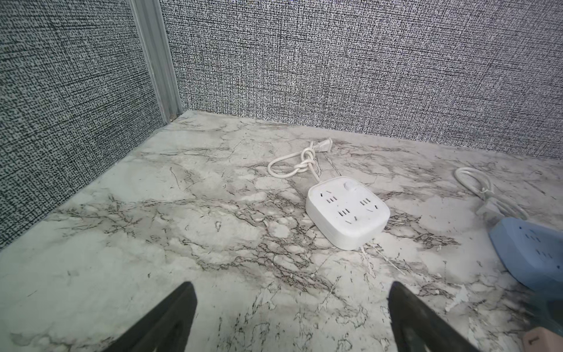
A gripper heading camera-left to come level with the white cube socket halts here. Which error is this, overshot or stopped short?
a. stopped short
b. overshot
b
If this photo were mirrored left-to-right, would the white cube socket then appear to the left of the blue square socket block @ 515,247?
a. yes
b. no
b
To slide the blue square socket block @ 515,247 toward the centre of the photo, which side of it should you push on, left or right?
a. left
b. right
b
